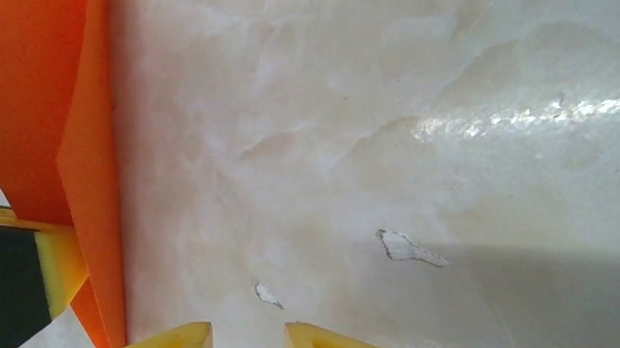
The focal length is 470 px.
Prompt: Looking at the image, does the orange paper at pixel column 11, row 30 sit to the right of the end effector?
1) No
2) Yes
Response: 1) No

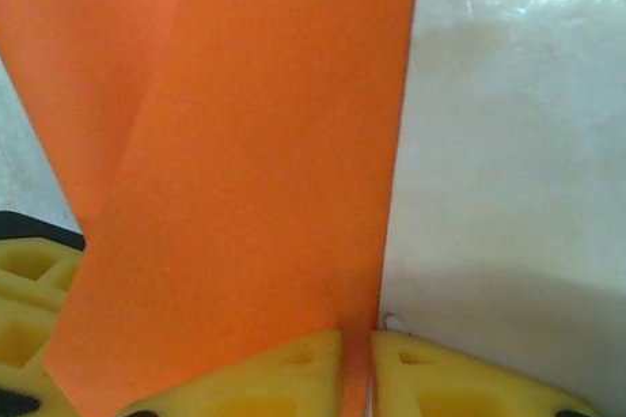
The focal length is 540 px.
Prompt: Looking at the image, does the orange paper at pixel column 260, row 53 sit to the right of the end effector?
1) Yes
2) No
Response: 2) No

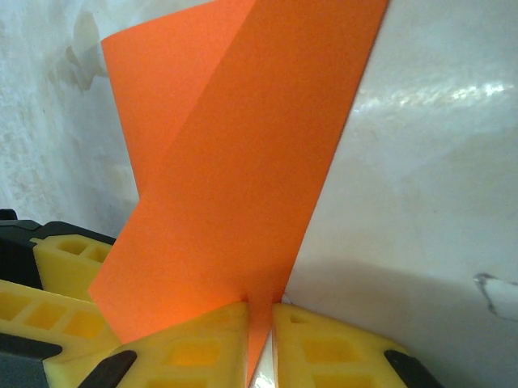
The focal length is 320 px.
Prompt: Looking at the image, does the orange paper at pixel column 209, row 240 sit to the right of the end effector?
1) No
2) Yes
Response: 1) No

